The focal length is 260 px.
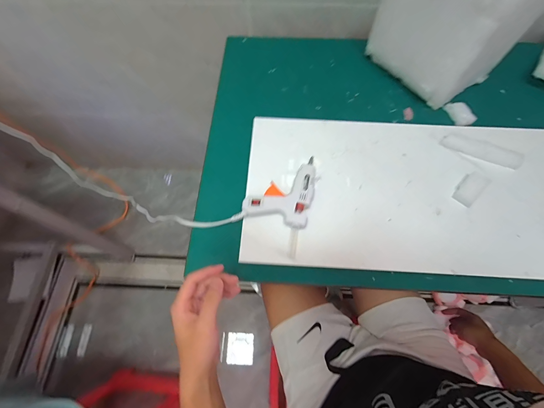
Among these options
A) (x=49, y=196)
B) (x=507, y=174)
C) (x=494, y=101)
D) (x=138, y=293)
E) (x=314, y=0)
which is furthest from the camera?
(x=49, y=196)

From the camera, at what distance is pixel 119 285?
3.842ft

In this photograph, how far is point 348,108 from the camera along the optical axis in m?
0.586

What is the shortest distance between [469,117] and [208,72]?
0.691 meters

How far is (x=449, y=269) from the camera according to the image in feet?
1.388

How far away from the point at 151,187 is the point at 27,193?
2.032 feet

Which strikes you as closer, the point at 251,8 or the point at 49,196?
the point at 251,8

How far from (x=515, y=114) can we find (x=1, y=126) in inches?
60.91

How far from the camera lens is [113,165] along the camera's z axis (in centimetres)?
139.2

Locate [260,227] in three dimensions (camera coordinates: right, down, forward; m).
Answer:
(-0.020, 0.040, 0.454)

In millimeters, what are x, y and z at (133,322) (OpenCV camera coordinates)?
(-582, 499, 1111)

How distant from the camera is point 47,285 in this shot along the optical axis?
114.4 cm

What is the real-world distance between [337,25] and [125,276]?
4.092 feet

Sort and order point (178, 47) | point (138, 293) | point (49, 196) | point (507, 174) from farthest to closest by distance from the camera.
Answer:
point (49, 196)
point (138, 293)
point (178, 47)
point (507, 174)

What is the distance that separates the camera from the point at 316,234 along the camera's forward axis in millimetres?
456

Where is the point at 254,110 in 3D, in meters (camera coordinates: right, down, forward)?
(-0.040, -0.213, 0.602)

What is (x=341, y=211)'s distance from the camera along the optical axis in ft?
1.531

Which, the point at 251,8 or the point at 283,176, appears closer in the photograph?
the point at 283,176

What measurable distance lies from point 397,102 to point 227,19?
0.484 metres

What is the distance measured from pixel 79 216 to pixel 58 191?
213 mm

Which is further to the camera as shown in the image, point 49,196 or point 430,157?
point 49,196

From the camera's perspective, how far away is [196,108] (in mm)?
908

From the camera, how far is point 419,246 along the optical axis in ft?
1.440
